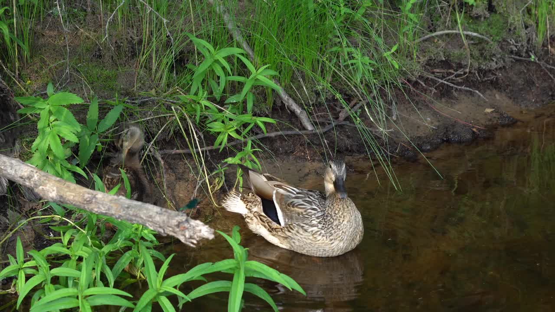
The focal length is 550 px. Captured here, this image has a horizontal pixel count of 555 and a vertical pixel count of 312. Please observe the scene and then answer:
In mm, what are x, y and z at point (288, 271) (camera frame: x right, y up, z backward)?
(84, -915, -4344)

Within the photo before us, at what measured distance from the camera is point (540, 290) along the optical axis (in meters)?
3.86

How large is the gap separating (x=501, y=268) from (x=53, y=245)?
3208 millimetres

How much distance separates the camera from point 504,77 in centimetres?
740

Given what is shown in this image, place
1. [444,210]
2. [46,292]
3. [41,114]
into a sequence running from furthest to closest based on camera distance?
[444,210], [41,114], [46,292]

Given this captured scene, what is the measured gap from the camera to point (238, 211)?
16.6ft

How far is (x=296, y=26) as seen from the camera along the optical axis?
535cm

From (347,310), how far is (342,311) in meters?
0.04

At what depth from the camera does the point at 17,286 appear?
3633 millimetres

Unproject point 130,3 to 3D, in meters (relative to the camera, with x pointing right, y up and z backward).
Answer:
(-1.52, 1.58, -5.69)

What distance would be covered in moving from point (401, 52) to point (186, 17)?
2.54 metres

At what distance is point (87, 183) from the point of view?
489 cm

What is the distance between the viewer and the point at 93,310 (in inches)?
142

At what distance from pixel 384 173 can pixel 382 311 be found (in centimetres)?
224

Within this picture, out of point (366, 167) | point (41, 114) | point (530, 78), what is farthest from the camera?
point (530, 78)

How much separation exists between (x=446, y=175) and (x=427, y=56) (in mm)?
1944

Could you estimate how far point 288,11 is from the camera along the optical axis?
521cm

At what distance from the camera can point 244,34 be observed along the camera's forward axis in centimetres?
537

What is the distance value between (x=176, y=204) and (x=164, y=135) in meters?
0.69

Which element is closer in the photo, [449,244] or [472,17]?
[449,244]

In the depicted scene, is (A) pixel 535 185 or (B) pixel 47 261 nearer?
(B) pixel 47 261

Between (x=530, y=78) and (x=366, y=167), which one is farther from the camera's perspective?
(x=530, y=78)

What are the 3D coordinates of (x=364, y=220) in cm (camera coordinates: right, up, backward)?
(78, -58, -496)
